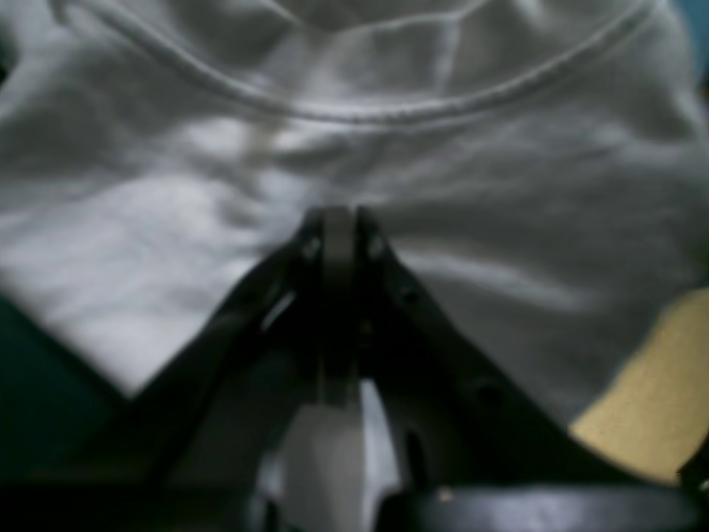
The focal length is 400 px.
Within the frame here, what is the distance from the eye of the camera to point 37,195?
4.71 inches

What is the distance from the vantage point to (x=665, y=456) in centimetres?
127.6

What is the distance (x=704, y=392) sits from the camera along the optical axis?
4.475 ft

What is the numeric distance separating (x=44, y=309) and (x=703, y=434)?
1.835 metres

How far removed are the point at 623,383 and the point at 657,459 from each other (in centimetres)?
27.9

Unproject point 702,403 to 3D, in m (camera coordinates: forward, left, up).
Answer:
(1.360, -1.158, -0.457)

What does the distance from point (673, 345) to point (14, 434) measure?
1670 millimetres

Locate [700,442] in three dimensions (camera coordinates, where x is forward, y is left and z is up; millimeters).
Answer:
(1339, -1137, -580)

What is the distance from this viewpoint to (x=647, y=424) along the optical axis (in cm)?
125.7

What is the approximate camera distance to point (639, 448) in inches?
48.69

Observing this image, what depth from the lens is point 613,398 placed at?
3.980 feet

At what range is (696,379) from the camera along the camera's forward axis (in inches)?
53.42

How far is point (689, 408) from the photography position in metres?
1.332
